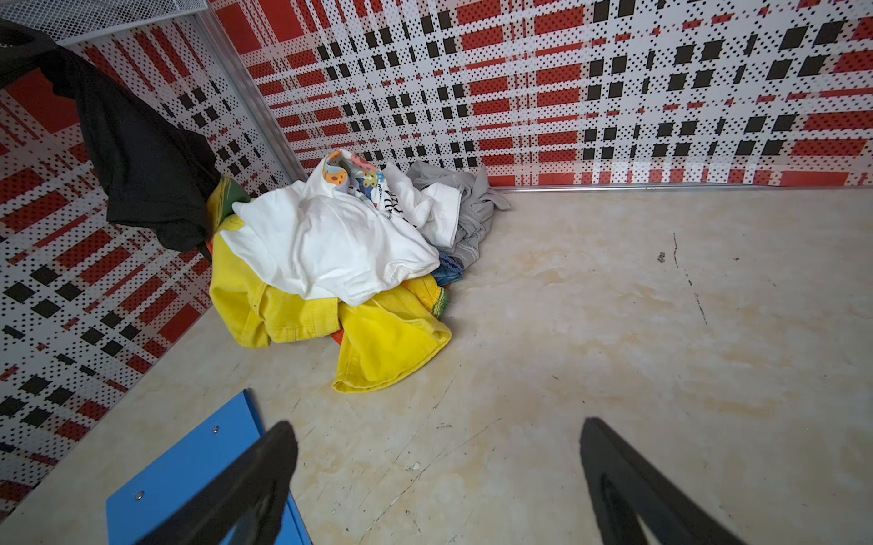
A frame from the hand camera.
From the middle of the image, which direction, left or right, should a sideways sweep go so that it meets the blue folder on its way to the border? left
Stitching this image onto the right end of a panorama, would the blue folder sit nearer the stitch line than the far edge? yes
